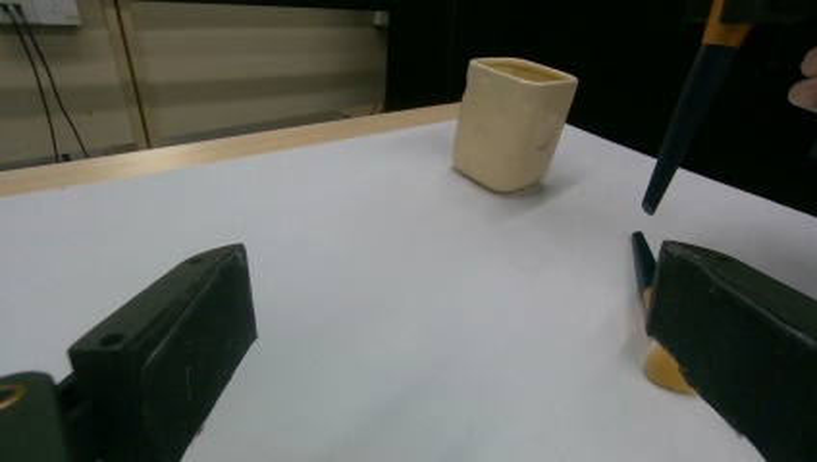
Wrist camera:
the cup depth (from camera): 35 centimeters
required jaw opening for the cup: 10 centimeters
